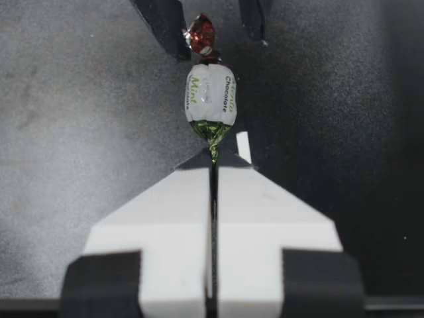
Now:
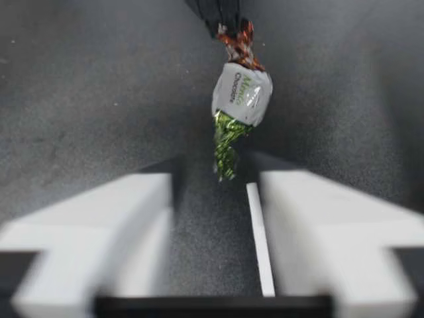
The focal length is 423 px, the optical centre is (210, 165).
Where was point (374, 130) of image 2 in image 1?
[373, 77]
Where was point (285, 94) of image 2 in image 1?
[281, 31]
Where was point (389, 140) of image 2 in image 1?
[388, 89]
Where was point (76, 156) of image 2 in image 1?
[52, 95]
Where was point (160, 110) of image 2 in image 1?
[142, 45]
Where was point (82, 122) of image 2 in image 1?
[55, 56]
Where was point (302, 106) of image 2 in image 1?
[298, 46]
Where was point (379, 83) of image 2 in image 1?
[383, 21]
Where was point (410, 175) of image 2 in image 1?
[405, 128]
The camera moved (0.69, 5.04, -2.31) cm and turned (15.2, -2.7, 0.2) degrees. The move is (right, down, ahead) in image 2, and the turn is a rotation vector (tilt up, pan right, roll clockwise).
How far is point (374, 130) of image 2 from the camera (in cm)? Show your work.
Match in image 1: (373, 77)
Lens distortion: small
Corrected for the turn = (373, 77) rotated by (-15.2, 2.7, -0.2) degrees = (393, 189)
Shift in y = 189 − 130 = 59 px
Pixels from centre = 189 − 165 = 24 px
Depth = (focal length × move down − pixels from centre × move ahead) / shift = (423 × 5.04 − 24 × (-2.31)) / 59 = (2131.92 − (-55.44)) / 59 = 2187.36 / 59 = 37.1 cm
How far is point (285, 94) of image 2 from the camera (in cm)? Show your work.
Match in image 1: (281, 31)
Lens distortion: small
Corrected for the turn = (281, 31) rotated by (-15.2, 2.7, -0.2) degrees = (298, 147)
Shift in y = 147 − 94 = 53 px
Pixels from centre = 147 − 165 = -18 px
Depth = (focal length × move down − pixels from centre × move ahead) / shift = (423 × 5.04 − (-18) × (-2.31)) / 53 = (2131.92 − 41.58) / 53 = 2090.34 / 53 = 39.4 cm
